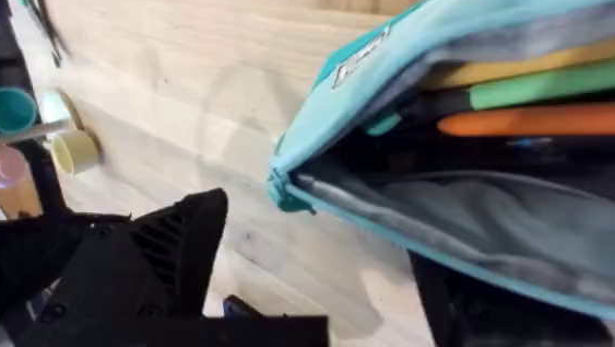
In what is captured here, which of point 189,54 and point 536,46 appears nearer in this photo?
point 536,46

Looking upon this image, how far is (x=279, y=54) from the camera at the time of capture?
26.9cm

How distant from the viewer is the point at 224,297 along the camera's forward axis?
17.28 inches

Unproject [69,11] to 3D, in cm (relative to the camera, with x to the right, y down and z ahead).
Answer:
(-26.5, -18.1, 44.4)

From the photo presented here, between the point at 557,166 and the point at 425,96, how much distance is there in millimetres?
63

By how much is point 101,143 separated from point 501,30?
518 mm

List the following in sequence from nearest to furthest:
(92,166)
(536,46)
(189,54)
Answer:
(536,46) → (189,54) → (92,166)

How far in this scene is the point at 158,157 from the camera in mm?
426

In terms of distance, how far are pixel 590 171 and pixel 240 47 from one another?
0.226m

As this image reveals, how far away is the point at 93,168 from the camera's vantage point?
1.725ft

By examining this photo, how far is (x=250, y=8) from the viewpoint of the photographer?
0.887ft

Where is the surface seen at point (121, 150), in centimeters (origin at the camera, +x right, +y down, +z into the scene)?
(-22.2, -2.7, 47.8)

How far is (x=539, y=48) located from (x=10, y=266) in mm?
232

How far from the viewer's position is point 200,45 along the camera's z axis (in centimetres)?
31.8

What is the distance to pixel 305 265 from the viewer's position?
0.329 meters

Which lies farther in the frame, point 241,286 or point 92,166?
point 92,166

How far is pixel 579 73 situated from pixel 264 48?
0.631 feet

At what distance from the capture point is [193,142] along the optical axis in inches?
14.68

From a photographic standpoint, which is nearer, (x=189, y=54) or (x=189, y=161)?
(x=189, y=54)

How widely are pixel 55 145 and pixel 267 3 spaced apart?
38.8 centimetres

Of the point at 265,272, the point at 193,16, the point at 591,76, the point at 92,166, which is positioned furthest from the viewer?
the point at 92,166

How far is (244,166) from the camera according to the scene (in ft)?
1.103

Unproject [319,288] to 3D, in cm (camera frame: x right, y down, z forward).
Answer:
(1.0, 9.4, 32.8)
